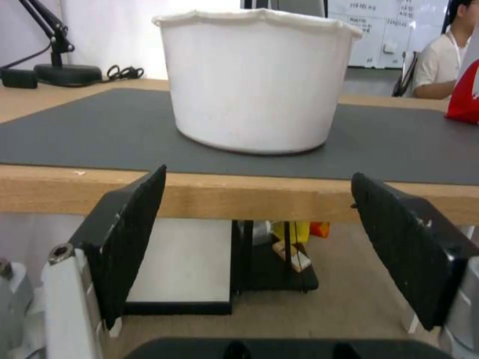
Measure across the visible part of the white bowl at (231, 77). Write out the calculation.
Actual span: about 18.1 cm
Edge pixels: (167, 70), (340, 90)
Span in the image = sqrt((340 - 167)^2 + (90 - 70)^2) = 174 px
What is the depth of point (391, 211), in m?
0.099
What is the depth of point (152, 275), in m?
1.036
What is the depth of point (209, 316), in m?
1.107
